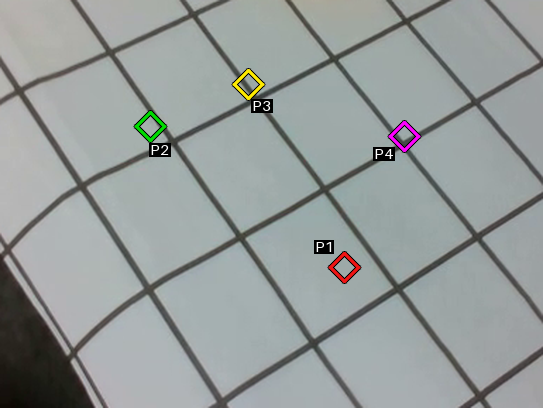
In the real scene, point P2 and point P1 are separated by 9.5 centimetres, point to point.
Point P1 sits 32.1 centimetres from the camera.
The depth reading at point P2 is 33.7 centimetres.
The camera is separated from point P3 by 35.1 centimetres.
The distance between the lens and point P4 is 34.9 centimetres.
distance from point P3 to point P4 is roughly 6.7 centimetres
